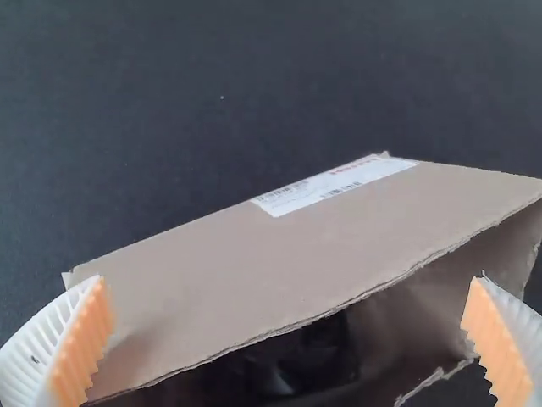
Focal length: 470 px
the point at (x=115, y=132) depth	32.0cm
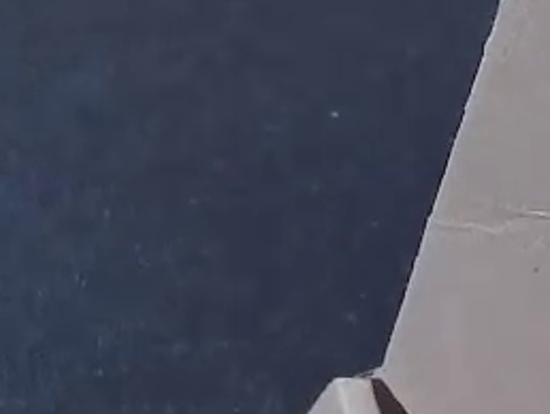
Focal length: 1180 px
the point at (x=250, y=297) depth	29.6cm
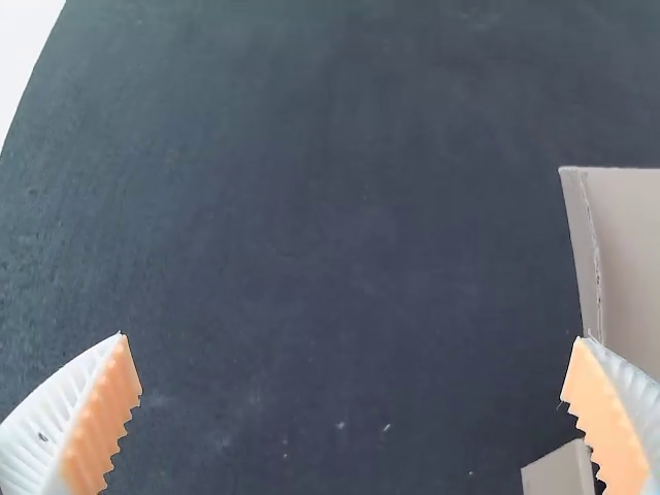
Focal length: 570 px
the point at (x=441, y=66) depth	47.8cm
